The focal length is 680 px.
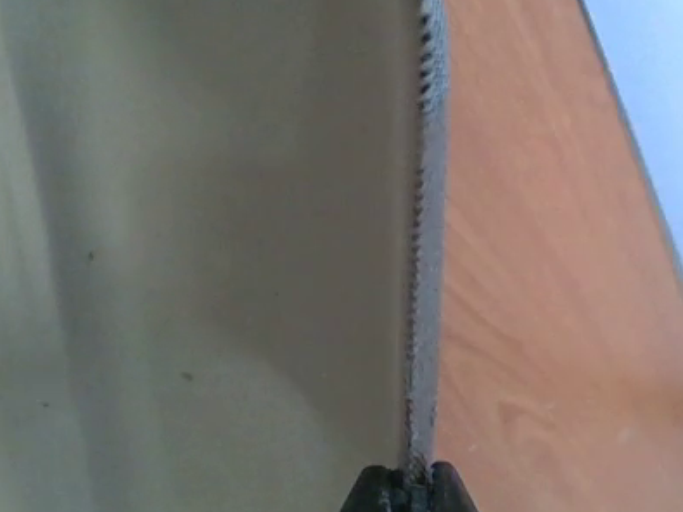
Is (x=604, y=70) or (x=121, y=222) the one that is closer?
(x=121, y=222)

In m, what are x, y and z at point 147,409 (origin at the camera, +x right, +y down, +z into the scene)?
(-0.042, 0.033, 0.149)

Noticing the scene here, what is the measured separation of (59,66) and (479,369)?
226mm

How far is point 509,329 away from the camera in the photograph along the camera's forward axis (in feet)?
1.049

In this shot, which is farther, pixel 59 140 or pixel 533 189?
pixel 533 189

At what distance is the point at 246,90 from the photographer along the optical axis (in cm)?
12.2

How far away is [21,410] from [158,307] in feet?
0.125

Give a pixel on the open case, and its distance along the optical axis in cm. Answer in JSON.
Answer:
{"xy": [189, 192], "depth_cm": 13.3}

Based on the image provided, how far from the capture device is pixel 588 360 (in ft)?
1.247

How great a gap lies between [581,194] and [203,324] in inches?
10.92

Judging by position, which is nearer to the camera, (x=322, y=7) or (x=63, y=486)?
(x=322, y=7)

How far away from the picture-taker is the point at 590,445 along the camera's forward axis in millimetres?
389

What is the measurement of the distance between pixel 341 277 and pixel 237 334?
0.085 feet

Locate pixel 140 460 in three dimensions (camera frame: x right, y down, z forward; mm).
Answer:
(-44, 45, 153)

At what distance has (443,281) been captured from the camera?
0.282 m

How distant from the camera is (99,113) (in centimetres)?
13.4

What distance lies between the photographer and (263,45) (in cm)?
11.9

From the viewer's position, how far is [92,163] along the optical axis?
138 millimetres
